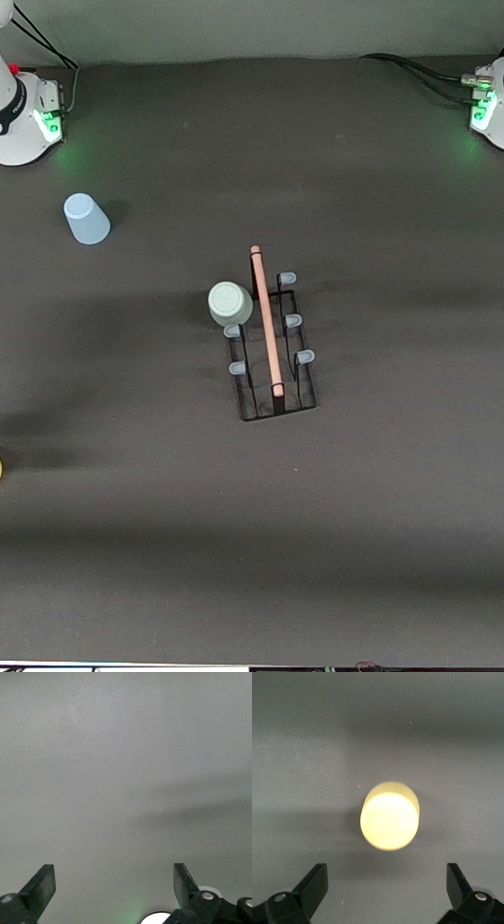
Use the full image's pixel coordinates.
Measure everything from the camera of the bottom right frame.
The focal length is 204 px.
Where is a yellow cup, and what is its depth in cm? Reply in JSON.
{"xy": [389, 823], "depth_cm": 19.0}
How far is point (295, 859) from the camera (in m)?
0.283
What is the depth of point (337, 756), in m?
0.270
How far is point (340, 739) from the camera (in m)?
0.268
